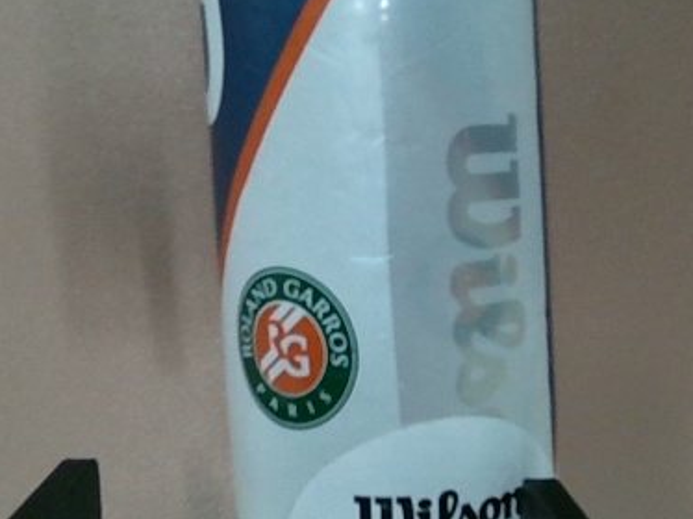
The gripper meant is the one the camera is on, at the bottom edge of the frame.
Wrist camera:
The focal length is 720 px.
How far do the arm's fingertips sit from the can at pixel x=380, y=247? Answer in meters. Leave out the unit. 0.072
